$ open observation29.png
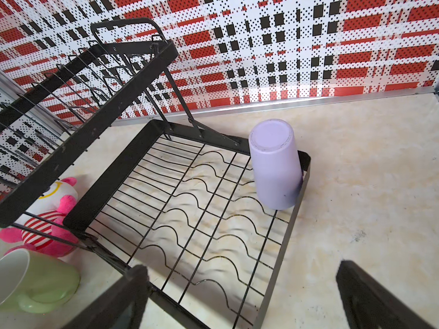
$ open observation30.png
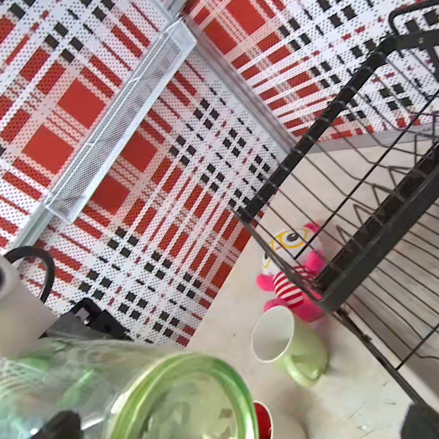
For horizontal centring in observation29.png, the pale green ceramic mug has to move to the right.
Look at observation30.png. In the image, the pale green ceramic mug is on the right.
